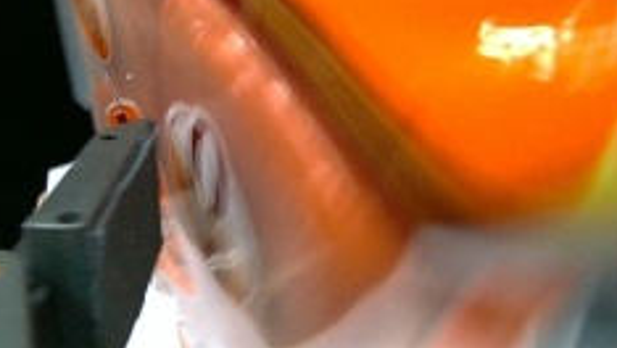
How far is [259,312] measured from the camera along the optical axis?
0.342ft

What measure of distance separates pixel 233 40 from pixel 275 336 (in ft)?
0.17

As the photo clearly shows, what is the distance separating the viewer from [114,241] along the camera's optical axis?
0.08m

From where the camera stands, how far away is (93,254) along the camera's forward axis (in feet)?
0.24

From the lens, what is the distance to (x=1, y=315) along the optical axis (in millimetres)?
62

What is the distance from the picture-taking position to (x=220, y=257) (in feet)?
0.38

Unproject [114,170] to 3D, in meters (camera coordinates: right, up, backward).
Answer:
(-0.030, 0.001, -0.087)

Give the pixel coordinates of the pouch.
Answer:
(391, 67)

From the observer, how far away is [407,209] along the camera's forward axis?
75mm

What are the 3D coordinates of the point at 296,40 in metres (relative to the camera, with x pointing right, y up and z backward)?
(-0.002, 0.019, -0.079)

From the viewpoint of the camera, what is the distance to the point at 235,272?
10.9cm

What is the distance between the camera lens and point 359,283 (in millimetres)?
83
